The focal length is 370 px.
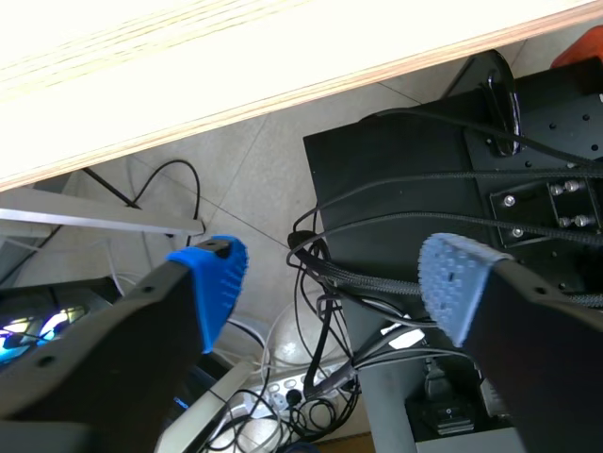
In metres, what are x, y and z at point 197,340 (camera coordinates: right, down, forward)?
(-0.032, 0.032, 0.112)

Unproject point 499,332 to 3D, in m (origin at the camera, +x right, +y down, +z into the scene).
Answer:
(0.052, 0.026, 0.098)

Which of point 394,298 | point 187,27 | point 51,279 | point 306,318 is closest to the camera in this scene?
point 187,27

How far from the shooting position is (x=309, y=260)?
411 millimetres

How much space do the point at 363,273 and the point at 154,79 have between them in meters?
0.273

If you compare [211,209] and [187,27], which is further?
[211,209]

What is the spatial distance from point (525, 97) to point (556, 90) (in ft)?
0.092

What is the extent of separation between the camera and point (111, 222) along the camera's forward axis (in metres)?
0.593

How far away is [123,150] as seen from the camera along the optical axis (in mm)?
183

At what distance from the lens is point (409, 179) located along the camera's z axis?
367 millimetres

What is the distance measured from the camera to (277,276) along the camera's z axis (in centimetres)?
91.5

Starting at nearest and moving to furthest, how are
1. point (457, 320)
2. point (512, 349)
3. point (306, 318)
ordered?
point (512, 349) → point (457, 320) → point (306, 318)

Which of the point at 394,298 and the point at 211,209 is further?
the point at 211,209

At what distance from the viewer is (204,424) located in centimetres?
58.8

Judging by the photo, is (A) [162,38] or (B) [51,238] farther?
(B) [51,238]

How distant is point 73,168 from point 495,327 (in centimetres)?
20.4

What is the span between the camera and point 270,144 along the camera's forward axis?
92.1 centimetres

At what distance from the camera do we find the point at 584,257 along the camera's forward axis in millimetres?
325

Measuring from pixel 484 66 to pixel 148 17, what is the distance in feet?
1.024

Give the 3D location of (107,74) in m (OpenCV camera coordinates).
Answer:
(-0.095, -0.077, 0.178)

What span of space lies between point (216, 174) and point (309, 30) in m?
0.813

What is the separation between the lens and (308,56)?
0.164m

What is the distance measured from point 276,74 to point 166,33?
2.30 inches
